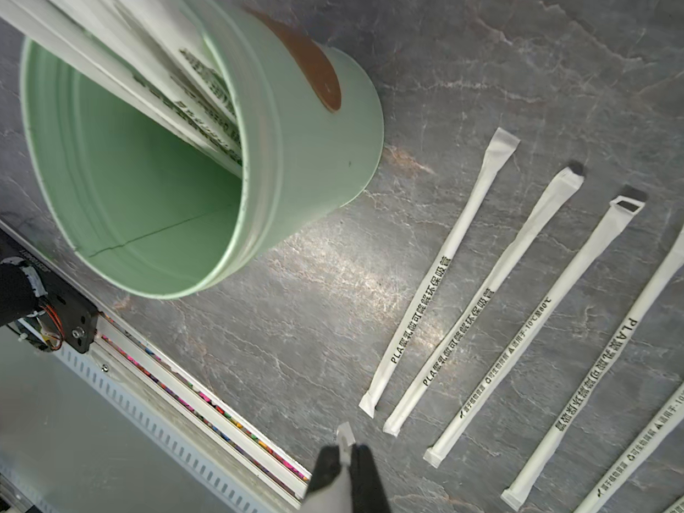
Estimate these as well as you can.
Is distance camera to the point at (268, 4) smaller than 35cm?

yes

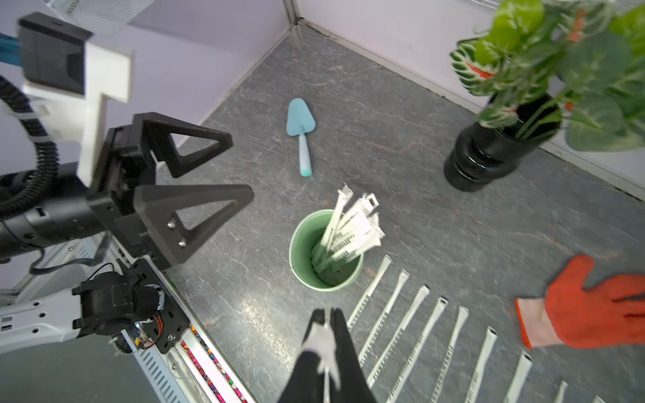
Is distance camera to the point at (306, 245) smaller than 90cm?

yes

